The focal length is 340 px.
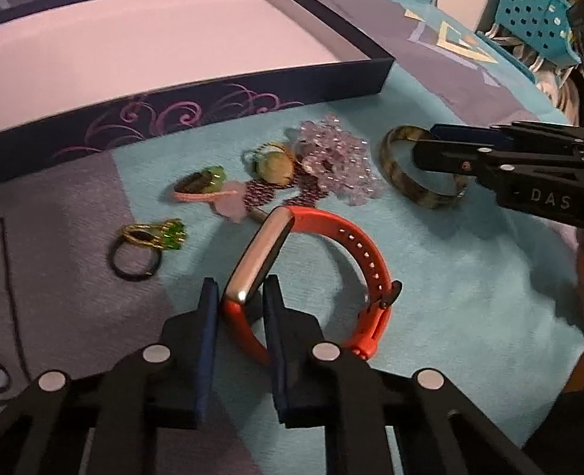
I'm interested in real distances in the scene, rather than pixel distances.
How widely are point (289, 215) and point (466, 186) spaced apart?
0.137 meters

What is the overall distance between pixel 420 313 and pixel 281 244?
7.4cm

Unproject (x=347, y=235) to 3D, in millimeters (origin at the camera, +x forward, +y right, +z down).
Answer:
(149, 24, -1)

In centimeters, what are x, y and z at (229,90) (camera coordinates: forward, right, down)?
(16.3, -3.1, -7.5)

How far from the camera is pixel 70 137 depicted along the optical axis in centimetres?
13.1

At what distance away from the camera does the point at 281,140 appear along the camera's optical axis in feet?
0.605

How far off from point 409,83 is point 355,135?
0.109 metres

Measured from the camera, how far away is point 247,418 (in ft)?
0.360

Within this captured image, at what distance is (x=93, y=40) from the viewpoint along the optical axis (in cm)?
19.6

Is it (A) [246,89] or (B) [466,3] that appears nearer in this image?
(A) [246,89]

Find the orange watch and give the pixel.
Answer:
[313,275]

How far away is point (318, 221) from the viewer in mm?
145

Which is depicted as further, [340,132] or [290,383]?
[340,132]

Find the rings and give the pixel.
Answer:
(143,240)

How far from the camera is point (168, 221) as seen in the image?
13.6 centimetres

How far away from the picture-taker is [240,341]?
118 millimetres

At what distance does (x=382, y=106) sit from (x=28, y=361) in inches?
9.96

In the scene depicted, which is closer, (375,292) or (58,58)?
(375,292)

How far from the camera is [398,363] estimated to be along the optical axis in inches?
5.29
